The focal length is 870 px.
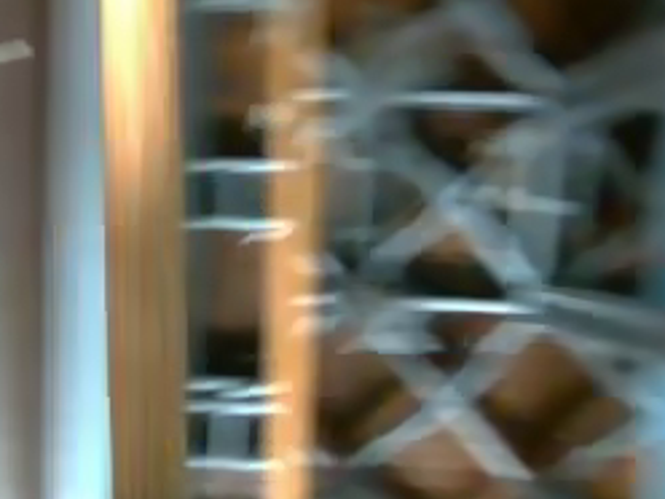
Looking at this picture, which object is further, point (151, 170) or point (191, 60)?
point (191, 60)

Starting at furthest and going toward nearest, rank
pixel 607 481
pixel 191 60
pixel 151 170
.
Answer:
pixel 607 481 > pixel 191 60 > pixel 151 170

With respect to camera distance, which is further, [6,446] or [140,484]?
[6,446]

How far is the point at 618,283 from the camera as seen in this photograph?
253 millimetres

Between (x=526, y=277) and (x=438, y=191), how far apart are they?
3.3 centimetres

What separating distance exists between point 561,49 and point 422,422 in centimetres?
10.7

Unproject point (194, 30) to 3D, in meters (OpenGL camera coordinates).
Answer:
(-0.038, 0.060, -0.238)

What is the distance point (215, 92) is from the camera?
239 millimetres

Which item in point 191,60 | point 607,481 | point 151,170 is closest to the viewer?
point 151,170

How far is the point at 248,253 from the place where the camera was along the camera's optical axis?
0.797 feet

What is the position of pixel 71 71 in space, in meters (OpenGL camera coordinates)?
(-0.076, 0.052, -0.243)

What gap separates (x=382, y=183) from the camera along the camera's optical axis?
0.245m

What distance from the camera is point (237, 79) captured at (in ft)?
0.787

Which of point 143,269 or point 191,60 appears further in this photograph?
point 191,60

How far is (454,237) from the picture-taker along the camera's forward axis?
0.248 metres

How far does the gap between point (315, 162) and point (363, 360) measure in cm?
5.7

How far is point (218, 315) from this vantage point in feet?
0.797

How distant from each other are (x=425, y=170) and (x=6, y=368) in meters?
0.133

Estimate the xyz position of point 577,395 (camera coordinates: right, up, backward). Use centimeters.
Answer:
(6.5, -4.1, -25.7)

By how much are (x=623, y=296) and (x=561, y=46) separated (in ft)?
0.226

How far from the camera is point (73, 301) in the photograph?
245 mm

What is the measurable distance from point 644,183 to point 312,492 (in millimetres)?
122

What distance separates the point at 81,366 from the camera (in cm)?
24.6
